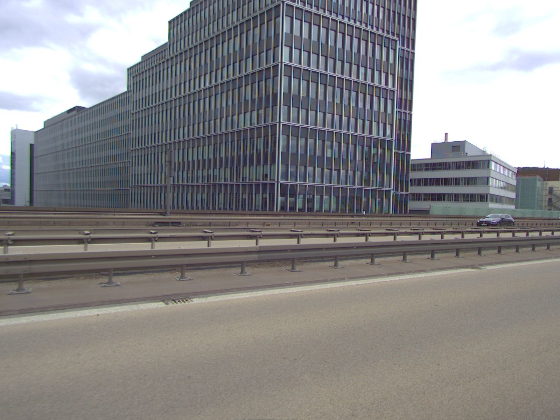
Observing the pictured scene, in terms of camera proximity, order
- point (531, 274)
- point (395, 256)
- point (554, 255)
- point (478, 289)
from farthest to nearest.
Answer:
point (554, 255), point (395, 256), point (531, 274), point (478, 289)

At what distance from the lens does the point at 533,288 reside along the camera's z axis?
725cm

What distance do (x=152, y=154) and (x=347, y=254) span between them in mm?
72510

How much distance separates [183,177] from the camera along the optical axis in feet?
218

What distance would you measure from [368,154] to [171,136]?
128ft

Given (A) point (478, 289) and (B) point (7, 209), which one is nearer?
(A) point (478, 289)

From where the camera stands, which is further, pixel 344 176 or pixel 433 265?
pixel 344 176

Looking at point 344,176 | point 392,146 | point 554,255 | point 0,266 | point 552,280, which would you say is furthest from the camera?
point 392,146

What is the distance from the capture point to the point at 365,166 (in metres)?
59.5

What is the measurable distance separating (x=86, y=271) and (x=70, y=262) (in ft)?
3.39

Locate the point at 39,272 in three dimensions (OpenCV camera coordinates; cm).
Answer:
(-423, 105, 588)

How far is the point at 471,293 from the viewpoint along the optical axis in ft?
21.8

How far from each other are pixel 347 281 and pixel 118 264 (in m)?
4.51

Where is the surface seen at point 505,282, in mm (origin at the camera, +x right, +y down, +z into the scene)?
(4978, 1532, 7814)

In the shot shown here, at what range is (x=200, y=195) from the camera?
209 feet

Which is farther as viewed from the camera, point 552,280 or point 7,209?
point 7,209

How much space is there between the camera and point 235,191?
5741cm

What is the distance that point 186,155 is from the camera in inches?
2630

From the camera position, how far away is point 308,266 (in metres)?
8.42

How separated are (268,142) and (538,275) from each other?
45.5m

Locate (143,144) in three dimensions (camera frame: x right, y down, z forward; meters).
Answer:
(-31.00, -14.29, 77.05)

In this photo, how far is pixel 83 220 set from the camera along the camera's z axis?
19.2 metres

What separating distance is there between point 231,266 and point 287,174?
44.3 meters
